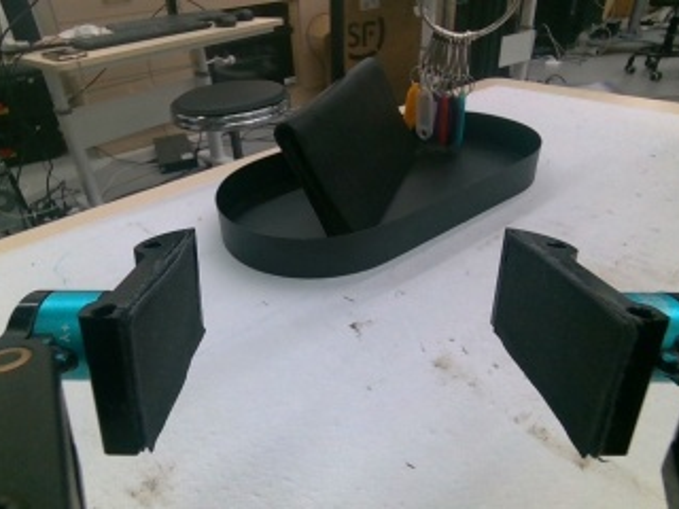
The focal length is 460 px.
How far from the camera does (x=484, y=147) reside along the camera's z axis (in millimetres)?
453

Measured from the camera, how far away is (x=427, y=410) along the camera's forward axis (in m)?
0.21

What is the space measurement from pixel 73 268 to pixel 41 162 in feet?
7.56

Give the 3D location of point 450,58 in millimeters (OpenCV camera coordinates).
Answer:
(98, -175, 415)

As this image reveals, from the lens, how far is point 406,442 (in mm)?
193

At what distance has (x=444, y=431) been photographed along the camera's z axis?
197 millimetres

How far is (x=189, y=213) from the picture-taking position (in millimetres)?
381

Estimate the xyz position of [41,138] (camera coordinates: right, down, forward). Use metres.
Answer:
(-1.450, -0.563, 2.118)

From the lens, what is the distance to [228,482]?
0.18 meters

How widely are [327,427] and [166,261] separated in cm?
13.8

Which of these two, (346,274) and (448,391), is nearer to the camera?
(448,391)

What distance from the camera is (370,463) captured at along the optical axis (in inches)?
7.30

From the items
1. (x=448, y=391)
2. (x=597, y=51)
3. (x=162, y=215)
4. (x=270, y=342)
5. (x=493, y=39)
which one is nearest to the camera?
(x=448, y=391)

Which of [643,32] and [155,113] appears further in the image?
[643,32]

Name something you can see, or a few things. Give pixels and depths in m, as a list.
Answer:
- tray (304,249): 0.280 m
- wallet (351,143): 0.335 m

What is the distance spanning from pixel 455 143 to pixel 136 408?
430mm

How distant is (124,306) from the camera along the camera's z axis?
7.0cm

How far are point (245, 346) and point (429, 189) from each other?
0.723ft
